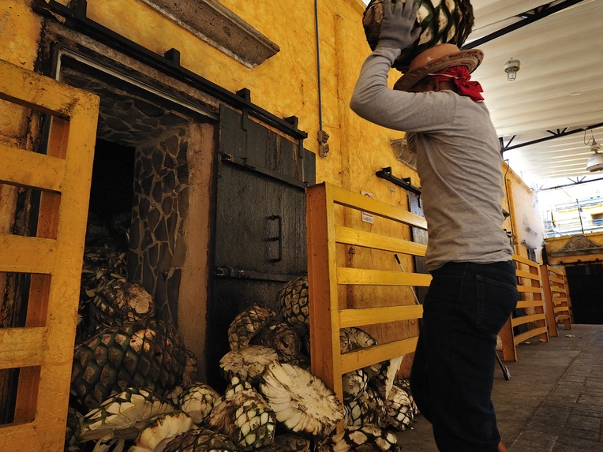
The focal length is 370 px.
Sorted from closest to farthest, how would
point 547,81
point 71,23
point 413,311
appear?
point 71,23, point 413,311, point 547,81

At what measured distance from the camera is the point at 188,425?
5.41 ft

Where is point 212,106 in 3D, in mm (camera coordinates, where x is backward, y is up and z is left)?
(-2755, 894, 665)

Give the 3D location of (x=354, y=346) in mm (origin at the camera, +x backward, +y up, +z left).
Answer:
(-2279, -730, -322)

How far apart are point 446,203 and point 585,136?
38.6ft

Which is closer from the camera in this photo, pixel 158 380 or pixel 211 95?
pixel 158 380

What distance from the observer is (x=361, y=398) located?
85.4 inches

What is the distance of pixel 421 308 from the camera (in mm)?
2596

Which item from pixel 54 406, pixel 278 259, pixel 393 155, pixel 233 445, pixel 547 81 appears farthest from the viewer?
pixel 547 81

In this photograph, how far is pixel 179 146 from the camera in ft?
9.84

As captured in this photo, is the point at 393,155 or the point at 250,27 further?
the point at 393,155

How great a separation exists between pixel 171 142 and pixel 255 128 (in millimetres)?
715

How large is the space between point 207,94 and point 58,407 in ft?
7.26

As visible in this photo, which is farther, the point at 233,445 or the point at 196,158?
the point at 196,158

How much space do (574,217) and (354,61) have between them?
21.0m

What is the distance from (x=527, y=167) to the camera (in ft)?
42.7

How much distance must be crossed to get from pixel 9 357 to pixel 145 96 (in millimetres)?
1870

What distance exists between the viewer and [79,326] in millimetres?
2934

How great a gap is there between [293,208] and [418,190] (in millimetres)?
2872

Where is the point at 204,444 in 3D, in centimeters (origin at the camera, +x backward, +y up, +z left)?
(-140, -81, 36)

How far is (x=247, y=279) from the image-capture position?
2.79 meters

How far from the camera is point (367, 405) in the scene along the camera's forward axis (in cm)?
220

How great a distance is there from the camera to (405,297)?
4697mm
